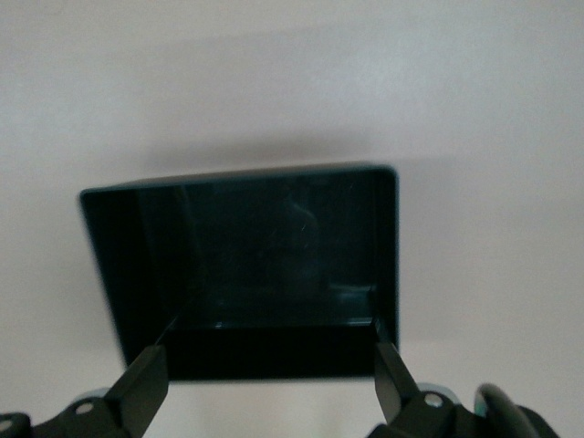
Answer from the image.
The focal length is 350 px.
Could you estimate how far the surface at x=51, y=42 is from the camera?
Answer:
I'd estimate 411 mm.
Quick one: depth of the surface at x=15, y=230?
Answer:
Around 489 mm.
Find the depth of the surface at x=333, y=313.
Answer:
Roughly 456 mm from the viewpoint.
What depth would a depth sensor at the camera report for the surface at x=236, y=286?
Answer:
The depth is 460 mm.
